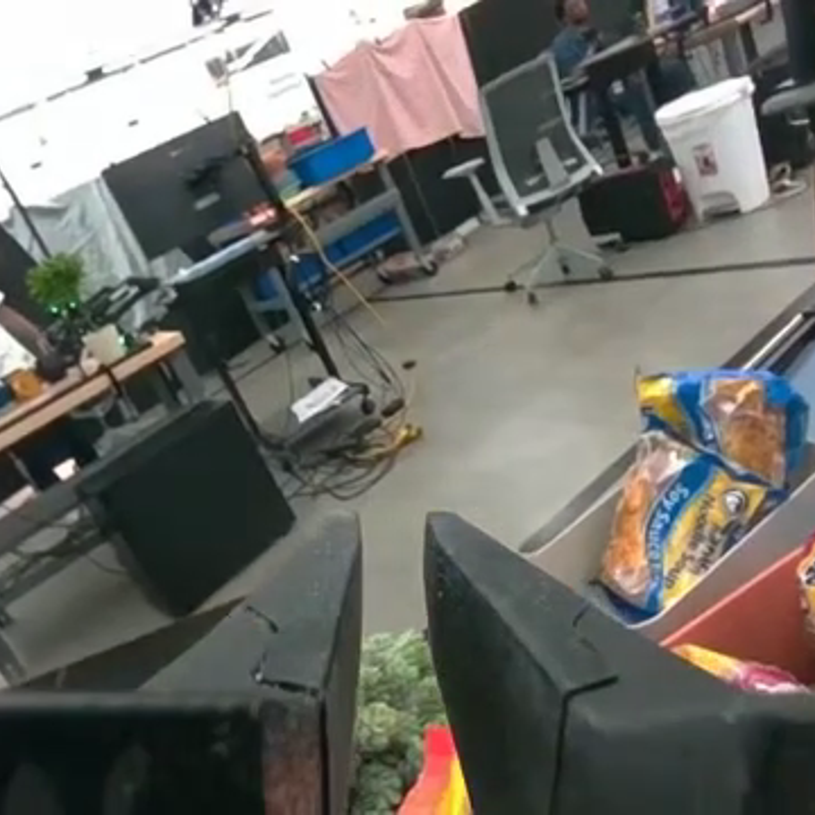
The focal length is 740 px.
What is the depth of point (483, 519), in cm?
232.3
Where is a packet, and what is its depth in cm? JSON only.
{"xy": [689, 508], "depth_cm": 46.5}
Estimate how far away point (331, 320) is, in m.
4.728
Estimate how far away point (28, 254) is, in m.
3.635
